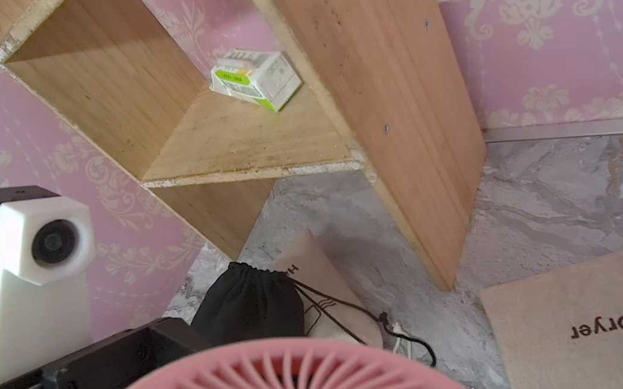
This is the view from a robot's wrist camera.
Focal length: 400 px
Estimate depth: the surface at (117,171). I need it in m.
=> 0.734 metres
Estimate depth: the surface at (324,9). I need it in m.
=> 0.286 metres
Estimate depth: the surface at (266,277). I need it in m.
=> 0.422 metres
